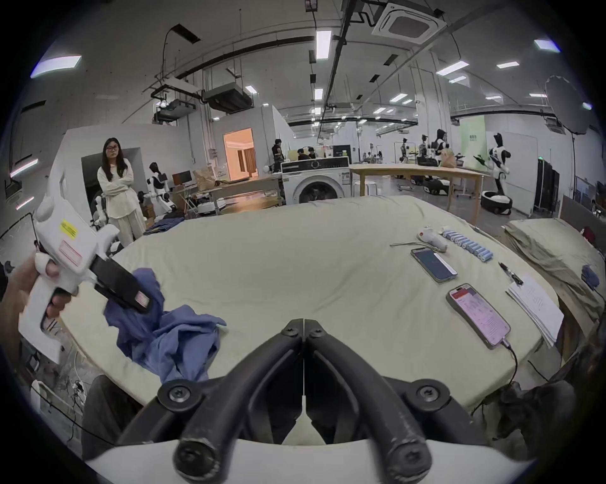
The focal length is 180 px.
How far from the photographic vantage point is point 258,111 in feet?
16.751

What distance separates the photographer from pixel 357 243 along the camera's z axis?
1.792ft

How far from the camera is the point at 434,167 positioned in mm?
1494

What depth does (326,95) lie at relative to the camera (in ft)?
19.518

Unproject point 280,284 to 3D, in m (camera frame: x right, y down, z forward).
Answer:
(-0.052, 0.099, 0.411)

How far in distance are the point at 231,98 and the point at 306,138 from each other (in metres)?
3.912

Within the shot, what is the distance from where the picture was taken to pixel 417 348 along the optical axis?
8.33 inches

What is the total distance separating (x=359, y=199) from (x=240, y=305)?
2.984 ft

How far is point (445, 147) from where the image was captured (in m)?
2.723

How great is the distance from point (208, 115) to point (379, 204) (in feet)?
22.928

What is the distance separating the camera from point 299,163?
1415mm

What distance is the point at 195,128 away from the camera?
463.2cm

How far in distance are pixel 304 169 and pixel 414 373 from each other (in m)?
1.494

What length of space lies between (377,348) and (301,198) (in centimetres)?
145.6

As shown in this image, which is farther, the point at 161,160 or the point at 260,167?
the point at 260,167

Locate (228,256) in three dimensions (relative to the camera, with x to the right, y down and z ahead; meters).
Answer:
(-0.250, 0.050, 0.566)

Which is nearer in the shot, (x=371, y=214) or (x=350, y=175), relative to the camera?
(x=371, y=214)

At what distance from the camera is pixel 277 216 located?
924 mm

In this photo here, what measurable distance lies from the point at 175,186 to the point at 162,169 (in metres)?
0.701

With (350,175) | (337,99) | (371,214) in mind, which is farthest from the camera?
(337,99)

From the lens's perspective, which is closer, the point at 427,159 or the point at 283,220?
the point at 283,220

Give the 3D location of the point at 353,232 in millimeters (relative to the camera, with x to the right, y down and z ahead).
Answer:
(178, -34, 620)

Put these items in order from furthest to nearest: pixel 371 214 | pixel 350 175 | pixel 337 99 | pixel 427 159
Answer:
pixel 337 99 > pixel 427 159 > pixel 350 175 > pixel 371 214
